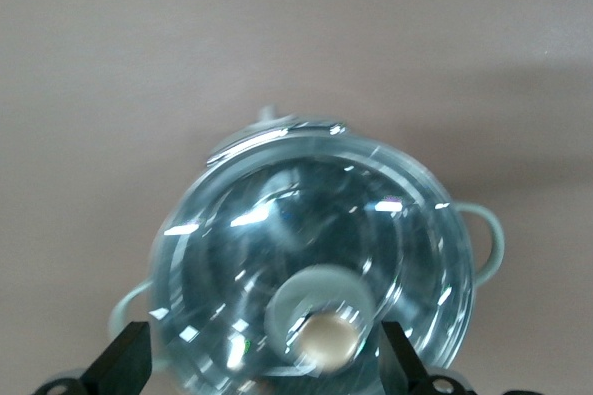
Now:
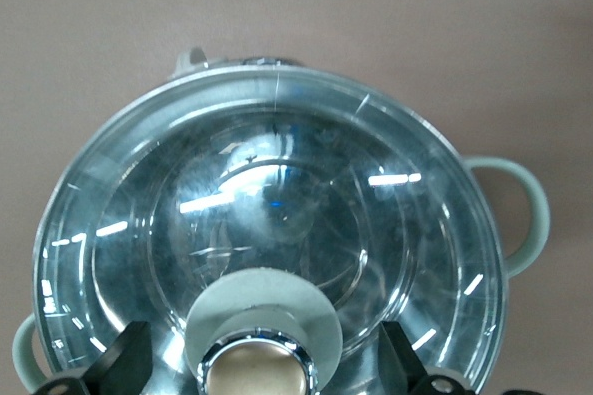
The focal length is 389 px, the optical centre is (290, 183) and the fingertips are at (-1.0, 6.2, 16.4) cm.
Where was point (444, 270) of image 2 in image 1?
[429, 276]
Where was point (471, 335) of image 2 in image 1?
[448, 322]
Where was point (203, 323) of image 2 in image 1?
[286, 302]
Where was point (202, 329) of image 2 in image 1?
[283, 306]
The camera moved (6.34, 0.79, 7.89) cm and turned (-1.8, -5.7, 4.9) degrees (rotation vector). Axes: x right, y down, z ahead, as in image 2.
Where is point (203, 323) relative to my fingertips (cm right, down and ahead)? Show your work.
In image 1: (286, 302)
Lens distortion: small
Corrected for the turn = (286, 302) rotated by (1.8, 5.7, -4.9) degrees = (334, 288)
Shift in x = 334 - 203 = 131 px
Pixels from centre = 334 - 290 = 44 px
Depth = (focal length · move right - pixels from centre · move ahead) / shift = (389 · 6.34 - 44 · 7.89) / 131 = (2466.26 - 347.16) / 131 = 2119.1 / 131 = 16.2 cm
Right of the camera = (x - centre x) · depth / focal length = (203 - 290) · 16.2 / 389 = -3.6 cm
Down from the camera = (y - centre y) · depth / focal length = (323 - 183) · 16.2 / 389 = 5.8 cm
Offset = (right, down, depth) - fingertips = (-3.6, 5.8, 16.2) - (-1.0, 6.2, 16.4) = (-2.6, -0.4, -0.2) cm
Between the fingers? maybe
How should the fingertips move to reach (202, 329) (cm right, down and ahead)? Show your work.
In image 1: (283, 306)
Lens distortion: small
Corrected for the turn = (283, 306) rotated by (1.8, 5.7, -4.9) degrees = (332, 292)
Shift in x = 332 - 202 = 130 px
Pixels from centre = 332 - 290 = 42 px
Depth = (focal length · move right - pixels from centre · move ahead) / shift = (389 · 6.34 - 42 · 7.89) / 130 = (2466.26 - 331.38) / 130 = 2134.88 / 130 = 16.4 cm
Right of the camera = (x - centre x) · depth / focal length = (202 - 290) · 16.4 / 389 = -3.7 cm
Down from the camera = (y - centre y) · depth / focal length = (329 - 183) · 16.4 / 389 = 6.2 cm
Offset = (right, down, depth) - fingertips = (-3.7, 6.2, 16.4) - (-1.0, 6.2, 16.4) = (-2.7, 0.0, 0.0) cm
Between the fingers? maybe
